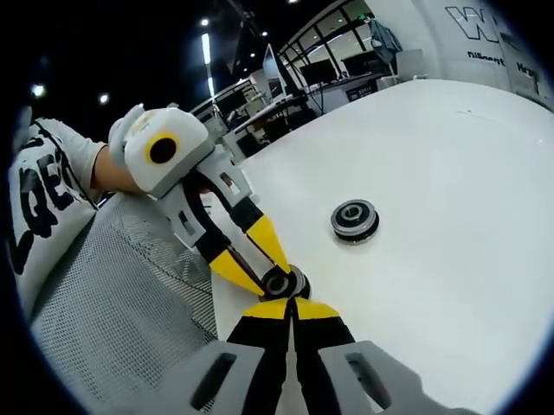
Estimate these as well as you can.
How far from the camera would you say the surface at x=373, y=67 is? 1577 mm.
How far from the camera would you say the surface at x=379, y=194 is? 183 mm.
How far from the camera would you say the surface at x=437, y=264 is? 97 mm.
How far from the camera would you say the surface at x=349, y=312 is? 111 mm.
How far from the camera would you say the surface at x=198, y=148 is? 136 mm.
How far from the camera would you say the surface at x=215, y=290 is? 192 mm.
